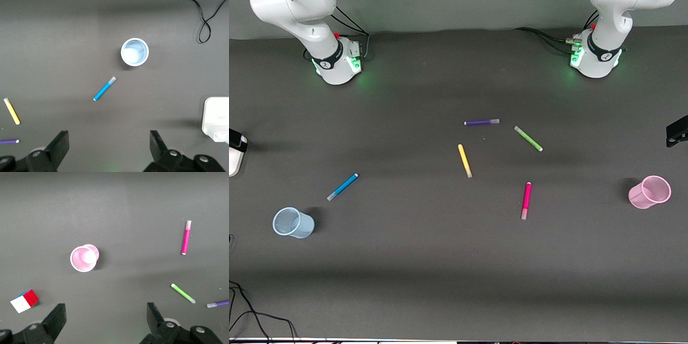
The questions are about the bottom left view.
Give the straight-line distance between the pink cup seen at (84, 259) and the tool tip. About 418 mm
